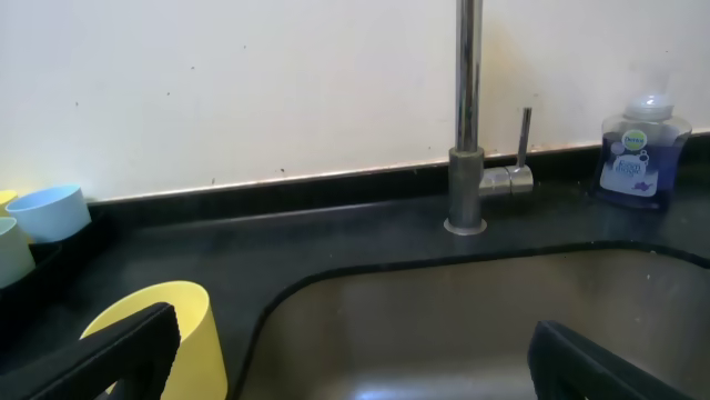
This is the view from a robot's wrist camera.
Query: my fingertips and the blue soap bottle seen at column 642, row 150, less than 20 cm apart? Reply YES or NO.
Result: NO
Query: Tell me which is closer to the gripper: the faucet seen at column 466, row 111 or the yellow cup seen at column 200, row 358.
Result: The yellow cup
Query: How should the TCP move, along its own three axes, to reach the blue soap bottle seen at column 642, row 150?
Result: Right: 30.4 cm, down: 5.6 cm, forward: 30.3 cm
